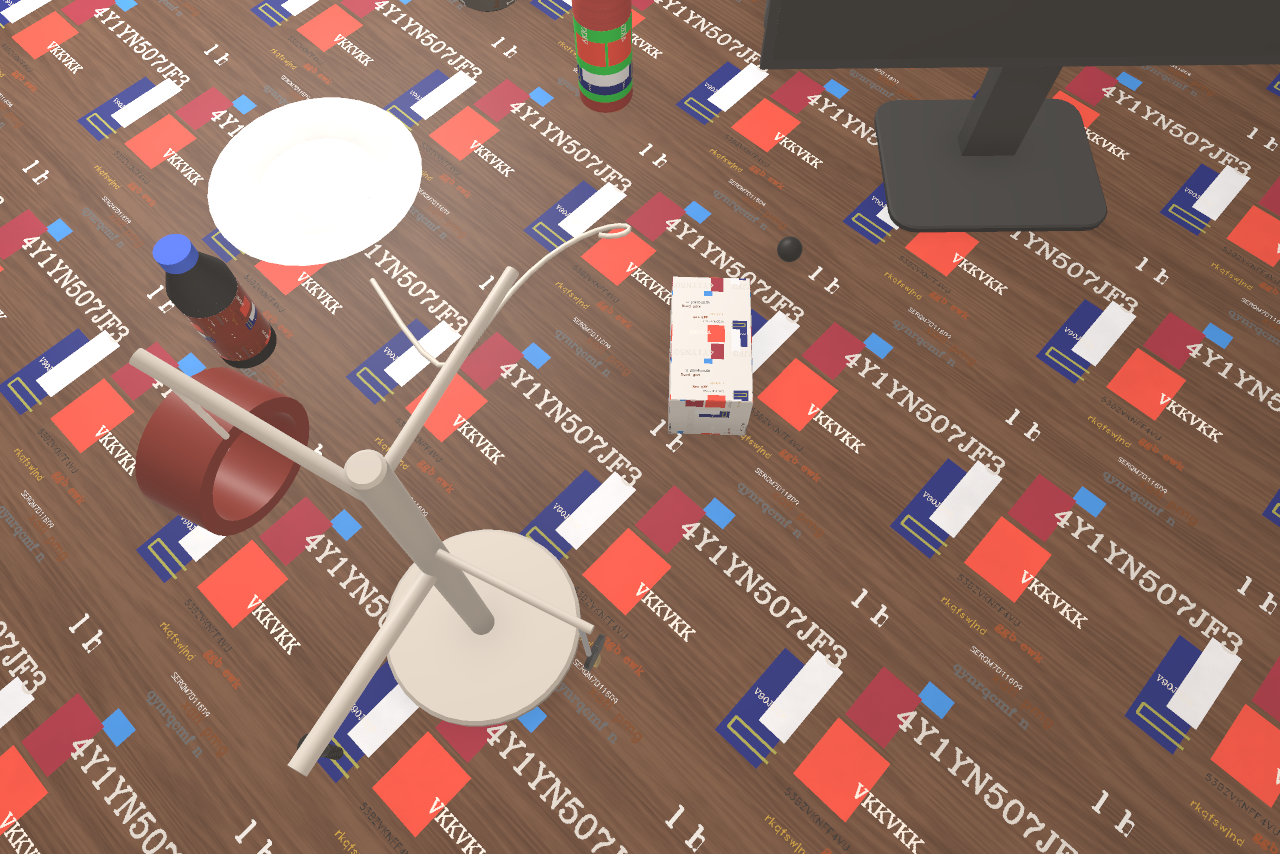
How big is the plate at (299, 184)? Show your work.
Actual size ~ 21.6 cm
Edge pixels: (209, 209), (419, 153)
Size in pixels = sqrt((419 - 209)**2 + (209 - 153)**2) = 217 px
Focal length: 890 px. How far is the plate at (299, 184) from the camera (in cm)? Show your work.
Depth = focal length * actual size / size in pixels = 890 * 21.6 / 217 = 88.6 cm
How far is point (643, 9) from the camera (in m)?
1.030
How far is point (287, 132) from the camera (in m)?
0.943
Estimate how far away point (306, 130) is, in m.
0.946
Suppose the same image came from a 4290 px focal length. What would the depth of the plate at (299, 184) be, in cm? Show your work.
Depth = focal length * actual size / size in pixels = 4290 * 21.6 / 217 = 427.0 cm
